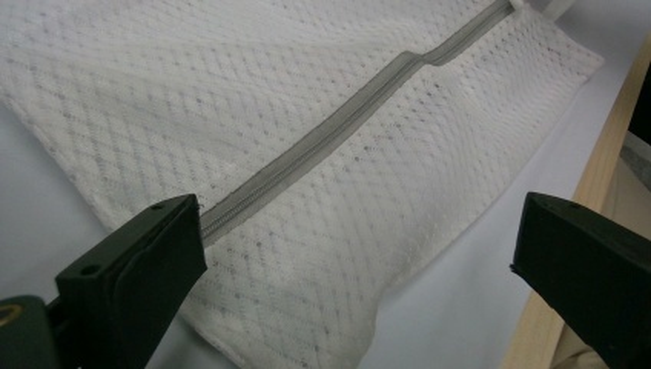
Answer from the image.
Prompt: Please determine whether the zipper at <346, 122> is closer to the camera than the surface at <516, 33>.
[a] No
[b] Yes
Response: [b] Yes

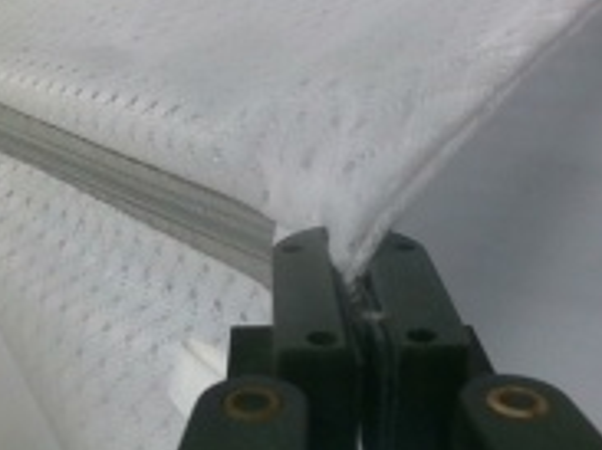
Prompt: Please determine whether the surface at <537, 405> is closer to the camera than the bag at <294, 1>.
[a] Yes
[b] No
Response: [a] Yes

